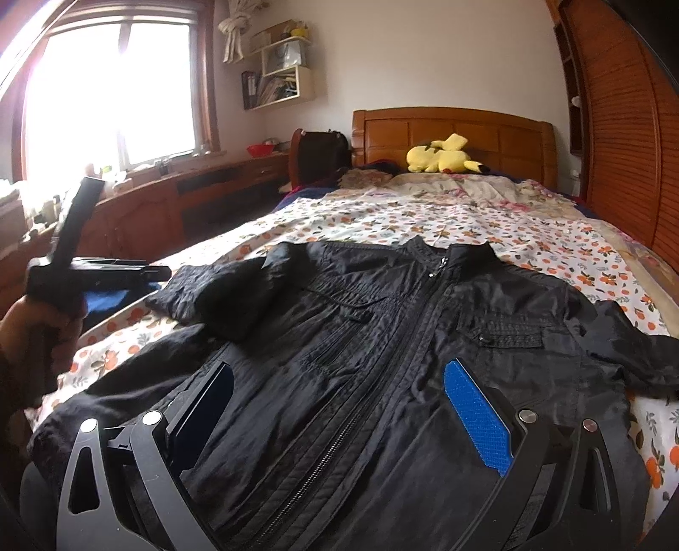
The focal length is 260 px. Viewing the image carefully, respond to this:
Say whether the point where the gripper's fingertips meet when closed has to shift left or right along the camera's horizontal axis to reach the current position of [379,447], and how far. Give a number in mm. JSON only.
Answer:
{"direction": "right", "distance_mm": 29}

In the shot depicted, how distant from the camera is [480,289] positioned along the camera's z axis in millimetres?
351

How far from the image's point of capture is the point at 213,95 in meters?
1.423

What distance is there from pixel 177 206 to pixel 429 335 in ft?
4.271

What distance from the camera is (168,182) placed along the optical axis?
1.011 metres

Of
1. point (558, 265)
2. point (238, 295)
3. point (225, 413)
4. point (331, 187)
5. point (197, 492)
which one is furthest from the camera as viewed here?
point (331, 187)

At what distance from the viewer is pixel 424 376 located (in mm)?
235

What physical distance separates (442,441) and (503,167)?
1.795 metres

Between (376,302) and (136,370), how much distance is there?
0.335m

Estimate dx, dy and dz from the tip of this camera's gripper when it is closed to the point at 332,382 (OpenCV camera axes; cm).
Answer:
(-0.7, 5.2, 10.7)

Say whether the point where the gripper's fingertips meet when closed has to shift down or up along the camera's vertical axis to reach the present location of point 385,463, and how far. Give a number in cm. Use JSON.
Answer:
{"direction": "down", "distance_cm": 8.9}

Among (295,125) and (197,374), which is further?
(295,125)

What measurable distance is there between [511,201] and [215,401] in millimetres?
1349

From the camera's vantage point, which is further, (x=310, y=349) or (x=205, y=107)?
(x=205, y=107)

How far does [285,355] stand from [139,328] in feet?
0.934

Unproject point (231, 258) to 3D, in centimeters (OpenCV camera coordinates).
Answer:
(-23.8, -6.7, 54.2)

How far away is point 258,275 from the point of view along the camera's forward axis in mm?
400

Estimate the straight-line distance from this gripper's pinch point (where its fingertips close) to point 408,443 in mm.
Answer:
101

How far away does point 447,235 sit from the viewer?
24.31 inches

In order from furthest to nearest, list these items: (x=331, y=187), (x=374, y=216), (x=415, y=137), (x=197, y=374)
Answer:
(x=415, y=137)
(x=331, y=187)
(x=374, y=216)
(x=197, y=374)

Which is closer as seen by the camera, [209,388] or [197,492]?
[209,388]

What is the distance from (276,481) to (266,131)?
254.7cm

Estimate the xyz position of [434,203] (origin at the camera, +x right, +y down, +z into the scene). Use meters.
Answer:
(0.380, -0.338, 0.954)

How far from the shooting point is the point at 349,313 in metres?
0.347

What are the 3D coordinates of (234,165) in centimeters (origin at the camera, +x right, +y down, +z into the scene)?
(-64.5, -76.0, 139.4)

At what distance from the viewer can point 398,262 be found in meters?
0.455

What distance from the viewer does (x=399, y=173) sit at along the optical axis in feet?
4.948
